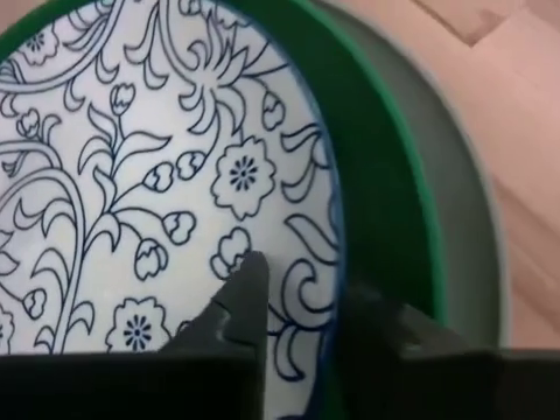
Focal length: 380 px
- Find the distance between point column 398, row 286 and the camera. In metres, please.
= 0.104
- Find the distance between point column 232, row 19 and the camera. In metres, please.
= 0.138
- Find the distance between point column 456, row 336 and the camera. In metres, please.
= 0.064
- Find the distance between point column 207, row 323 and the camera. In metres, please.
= 0.067
